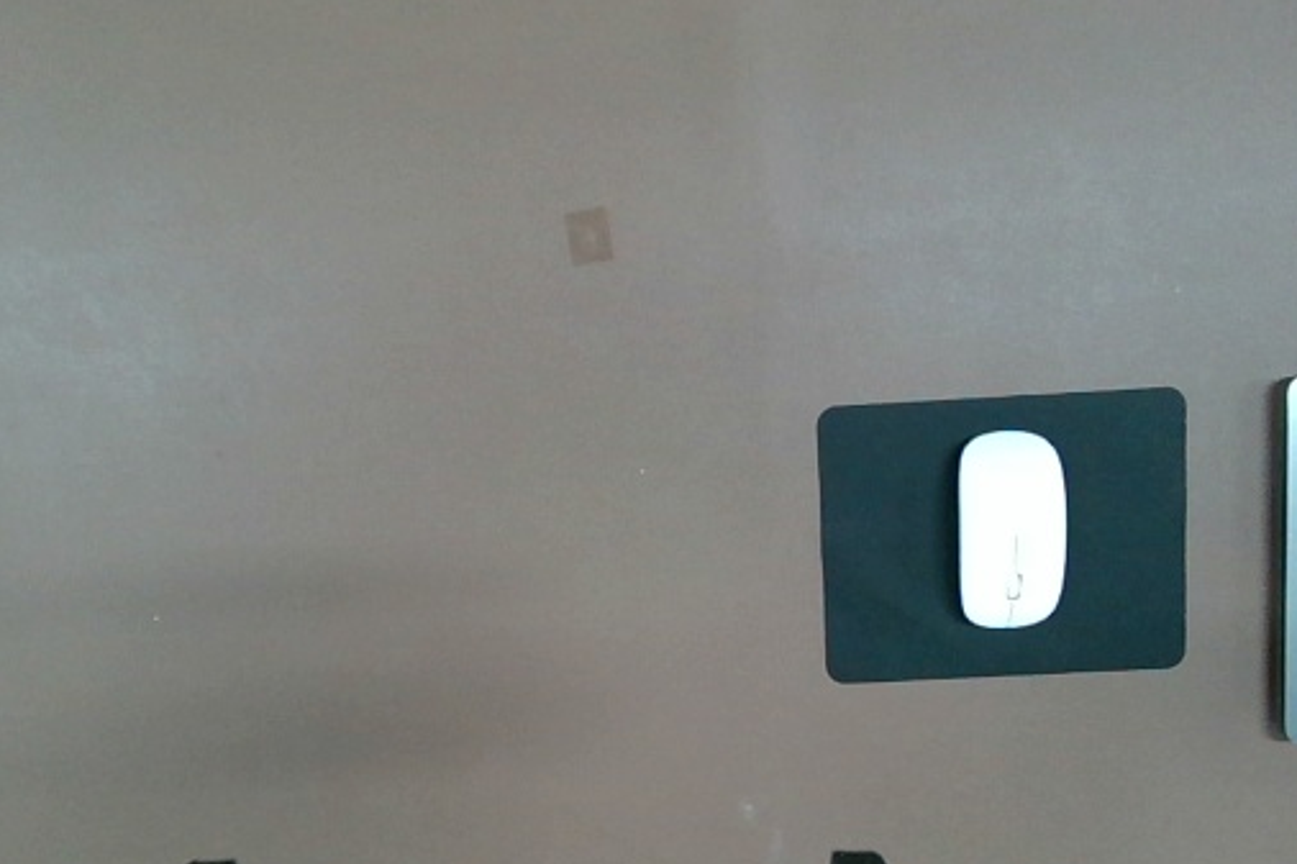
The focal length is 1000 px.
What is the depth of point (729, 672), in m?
0.587
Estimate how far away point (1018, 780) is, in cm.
58.6
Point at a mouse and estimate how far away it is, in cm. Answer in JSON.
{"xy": [1013, 485], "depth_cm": 55.3}
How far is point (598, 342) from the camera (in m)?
0.569
